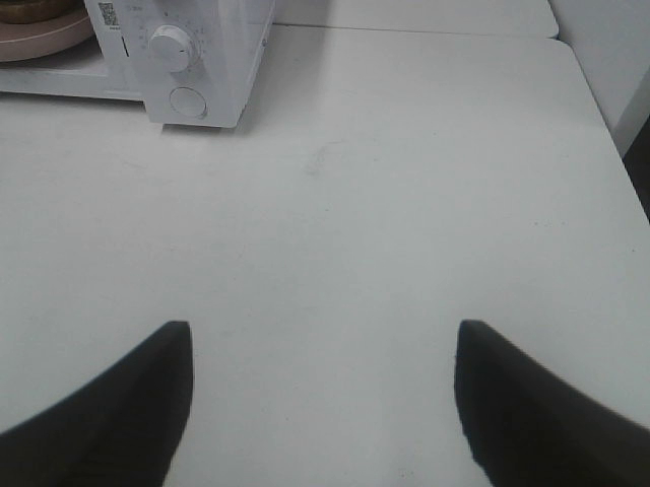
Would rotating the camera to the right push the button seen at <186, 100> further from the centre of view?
Yes.
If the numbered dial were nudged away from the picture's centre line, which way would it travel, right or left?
Left.
